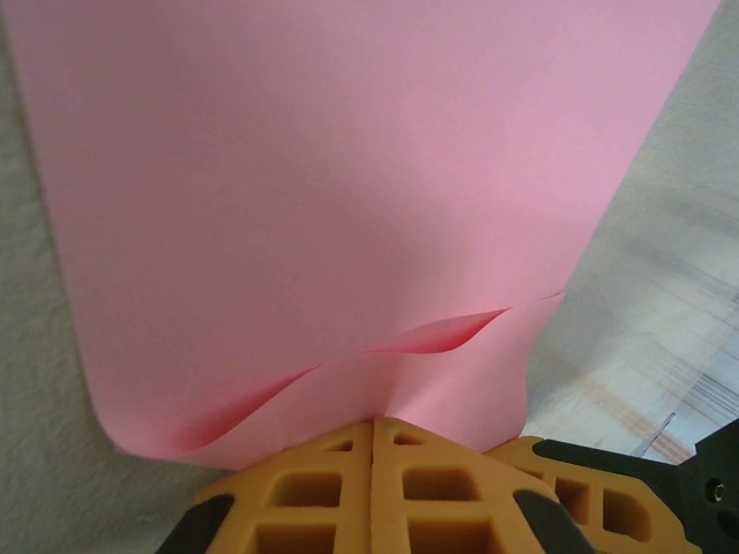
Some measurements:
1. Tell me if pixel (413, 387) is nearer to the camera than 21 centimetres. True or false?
true
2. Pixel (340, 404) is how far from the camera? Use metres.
0.08 metres
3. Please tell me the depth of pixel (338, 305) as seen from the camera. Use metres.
0.07 metres
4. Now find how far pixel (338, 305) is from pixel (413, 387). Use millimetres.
35 millimetres
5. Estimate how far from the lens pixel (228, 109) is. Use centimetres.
4 centimetres
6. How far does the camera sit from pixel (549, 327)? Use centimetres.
13 centimetres
